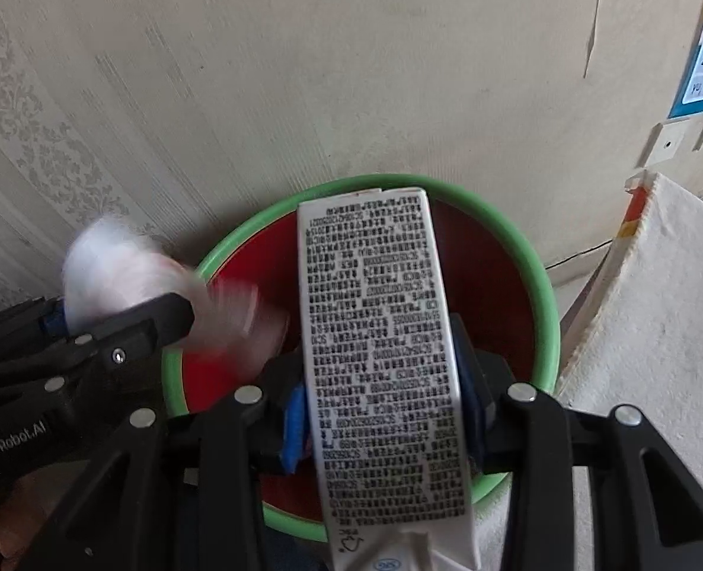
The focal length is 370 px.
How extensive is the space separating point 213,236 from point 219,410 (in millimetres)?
294

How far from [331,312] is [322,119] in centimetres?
21.1

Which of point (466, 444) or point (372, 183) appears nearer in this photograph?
point (466, 444)

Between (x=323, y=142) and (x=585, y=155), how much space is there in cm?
31.3

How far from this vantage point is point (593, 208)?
454 mm

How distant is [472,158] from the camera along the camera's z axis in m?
0.322

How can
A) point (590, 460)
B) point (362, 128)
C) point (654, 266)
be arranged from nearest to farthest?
1. point (590, 460)
2. point (654, 266)
3. point (362, 128)

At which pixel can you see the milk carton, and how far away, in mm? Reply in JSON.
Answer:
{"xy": [383, 365], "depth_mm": 87}

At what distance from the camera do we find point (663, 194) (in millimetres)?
216

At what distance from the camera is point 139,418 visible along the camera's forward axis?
7.3 cm

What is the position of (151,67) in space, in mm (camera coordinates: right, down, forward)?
(-139, -137, 184)

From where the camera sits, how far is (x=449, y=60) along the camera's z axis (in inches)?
8.91

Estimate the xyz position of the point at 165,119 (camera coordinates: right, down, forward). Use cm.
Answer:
(-14.0, -11.5, 22.2)

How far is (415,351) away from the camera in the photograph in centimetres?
8.7

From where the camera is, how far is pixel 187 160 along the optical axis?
259 millimetres

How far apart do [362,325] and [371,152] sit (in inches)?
9.38

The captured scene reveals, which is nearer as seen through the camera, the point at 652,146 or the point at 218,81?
the point at 218,81

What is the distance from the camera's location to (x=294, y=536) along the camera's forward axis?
156 mm
